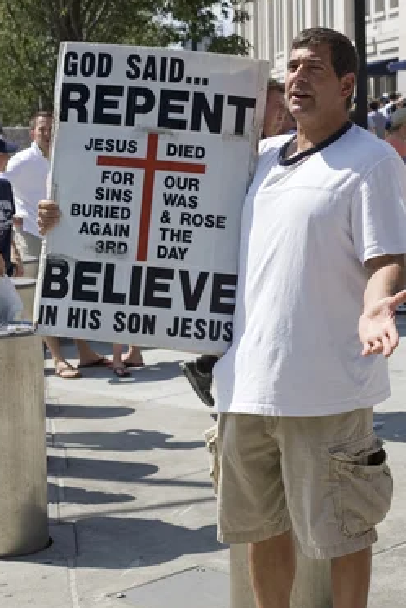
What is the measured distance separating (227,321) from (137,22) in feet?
42.3

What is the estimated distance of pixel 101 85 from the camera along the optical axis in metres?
4.53

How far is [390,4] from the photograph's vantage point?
53.0m

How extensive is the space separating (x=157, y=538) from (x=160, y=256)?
1.90 m

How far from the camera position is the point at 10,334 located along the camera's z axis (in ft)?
18.8

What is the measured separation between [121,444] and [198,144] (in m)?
3.69

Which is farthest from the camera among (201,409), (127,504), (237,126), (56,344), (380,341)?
(56,344)

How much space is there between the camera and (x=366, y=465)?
13.0ft

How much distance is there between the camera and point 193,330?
434 cm

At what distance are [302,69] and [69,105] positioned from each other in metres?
0.99

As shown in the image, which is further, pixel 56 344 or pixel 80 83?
pixel 56 344

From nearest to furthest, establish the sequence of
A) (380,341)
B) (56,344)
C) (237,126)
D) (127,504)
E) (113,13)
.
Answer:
1. (380,341)
2. (237,126)
3. (127,504)
4. (56,344)
5. (113,13)

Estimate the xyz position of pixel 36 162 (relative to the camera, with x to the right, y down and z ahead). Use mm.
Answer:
(-1285, -1097, 10052)

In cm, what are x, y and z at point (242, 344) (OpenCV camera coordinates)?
(12, 13, 401)

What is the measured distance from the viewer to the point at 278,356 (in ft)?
12.7

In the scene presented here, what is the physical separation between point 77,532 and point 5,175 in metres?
4.75

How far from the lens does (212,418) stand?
831cm

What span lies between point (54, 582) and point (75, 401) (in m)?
3.69

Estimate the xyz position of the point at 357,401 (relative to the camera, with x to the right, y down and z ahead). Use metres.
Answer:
(0.46, 0.29, 3.89)

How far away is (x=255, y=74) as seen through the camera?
14.4 feet

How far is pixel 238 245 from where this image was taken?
4334 millimetres

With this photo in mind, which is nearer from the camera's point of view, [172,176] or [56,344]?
[172,176]
